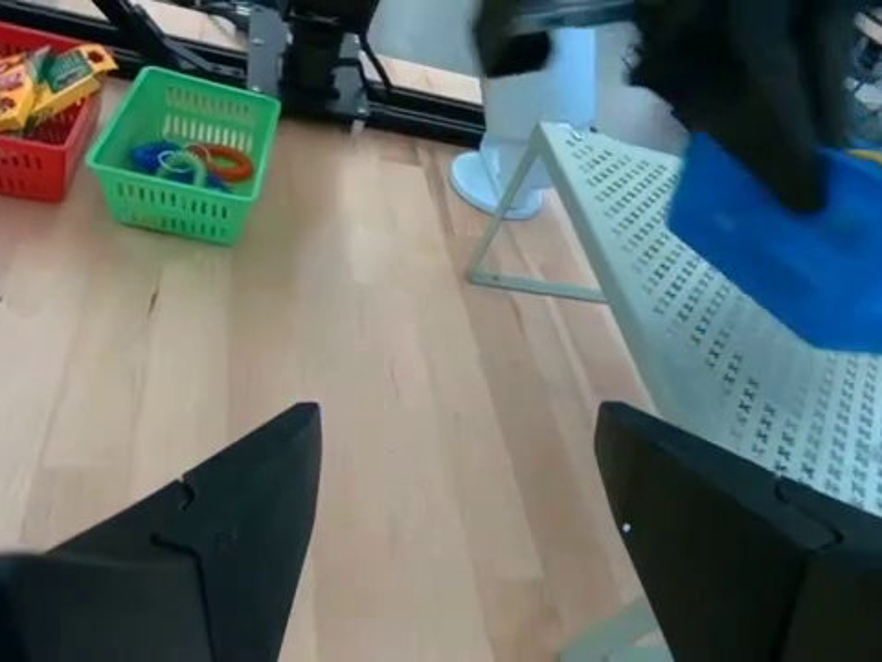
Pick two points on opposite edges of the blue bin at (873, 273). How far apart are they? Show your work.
Actual size ≈ 6.3 cm
Edge pixels: (827, 348), (850, 157)
Size in pixels = √((850 - 827)² + (348 - 157)²) = 192 px
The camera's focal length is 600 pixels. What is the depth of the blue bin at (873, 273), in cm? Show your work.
Distance = focal length · actual size / size in pixels = 600 · 6.3 / 192 = 19.7 cm
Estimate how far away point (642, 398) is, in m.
0.493
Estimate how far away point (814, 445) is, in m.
0.274
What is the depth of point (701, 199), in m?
0.238
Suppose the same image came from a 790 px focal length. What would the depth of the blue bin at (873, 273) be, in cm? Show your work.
Distance = focal length · actual size / size in pixels = 790 · 6.3 / 192 = 25.9 cm
